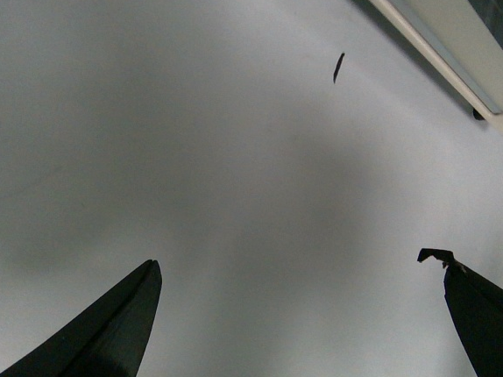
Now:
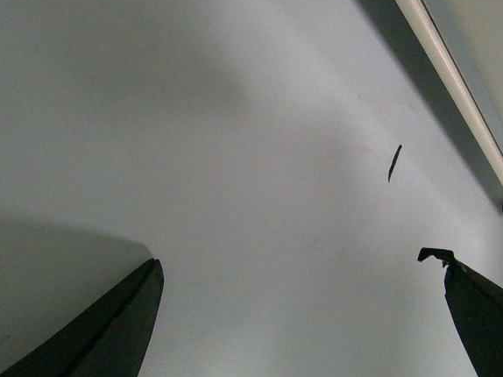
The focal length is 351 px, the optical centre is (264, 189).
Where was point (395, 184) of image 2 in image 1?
[342, 86]
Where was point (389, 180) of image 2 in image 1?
[334, 82]
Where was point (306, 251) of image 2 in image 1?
[261, 135]
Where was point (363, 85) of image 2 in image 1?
[297, 4]
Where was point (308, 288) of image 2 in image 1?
[267, 164]
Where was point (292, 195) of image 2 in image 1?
[243, 92]
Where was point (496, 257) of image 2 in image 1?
[471, 157]
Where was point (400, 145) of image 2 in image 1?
[343, 53]
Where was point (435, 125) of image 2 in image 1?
[379, 35]
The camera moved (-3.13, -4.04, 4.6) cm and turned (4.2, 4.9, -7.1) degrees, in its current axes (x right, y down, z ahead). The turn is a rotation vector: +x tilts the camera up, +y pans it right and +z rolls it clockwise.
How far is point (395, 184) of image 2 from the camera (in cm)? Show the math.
Same point in image 1: (342, 86)
Lens distortion: small
Without the rotation = (342, 86) rotated by (-4.2, -4.9, 7.1) degrees = (320, 123)
Shift in x = 320 - 395 = -75 px
Pixels from centre = 320 - 264 = 56 px
Depth = (focal length * move right - pixels from centre * move ahead) / shift = (351 * (-3.13) - 56 * 4.6) / (-75) = (-1098.63 - 257.6) / (-75) = -1356.23 / (-75) = 18.1 cm
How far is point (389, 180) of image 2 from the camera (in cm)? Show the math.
Same point in image 1: (334, 82)
Lens distortion: small
Without the rotation = (334, 82) rotated by (-4.2, -4.9, 7.1) degrees = (313, 118)
Shift in x = 313 - 389 = -76 px
Pixels from centre = 313 - 264 = 49 px
Depth = (focal length * move right - pixels from centre * move ahead) / shift = (351 * (-3.13) - 49 * 4.6) / (-76) = (-1098.63 - 225.4) / (-76) = -1324.03 / (-76) = 17.4 cm
